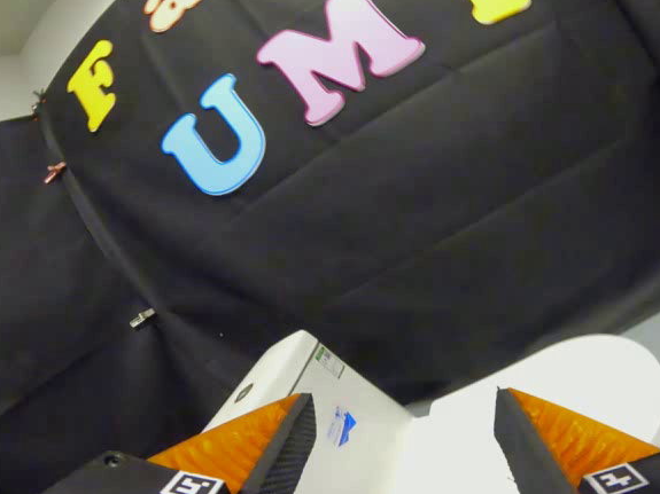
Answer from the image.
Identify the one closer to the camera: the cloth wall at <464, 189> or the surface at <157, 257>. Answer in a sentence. Between the cloth wall at <464, 189> and the surface at <157, 257>, the one that comes first in depth is the cloth wall at <464, 189>.
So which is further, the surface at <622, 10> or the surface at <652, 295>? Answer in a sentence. Of the surface at <622, 10> and the surface at <652, 295>, the more remote from the camera is the surface at <652, 295>.
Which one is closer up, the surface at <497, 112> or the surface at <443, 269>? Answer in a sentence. Comparing how far the surface at <497, 112> and the surface at <443, 269> are from the camera, the nearer is the surface at <497, 112>.
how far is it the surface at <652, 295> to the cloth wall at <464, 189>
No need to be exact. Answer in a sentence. Taking depth into account, the surface at <652, 295> and the cloth wall at <464, 189> are 29 in apart.
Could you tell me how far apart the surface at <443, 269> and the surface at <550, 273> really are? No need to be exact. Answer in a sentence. From the surface at <443, 269> to the surface at <550, 273> it is 12 in.
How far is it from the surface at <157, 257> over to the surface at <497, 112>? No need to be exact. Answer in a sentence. The estimated distance from the surface at <497, 112> to the surface at <157, 257> is 48 in.
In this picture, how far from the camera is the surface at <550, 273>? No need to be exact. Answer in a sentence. As far as I can tell, the surface at <550, 273> is 36 in from the camera.
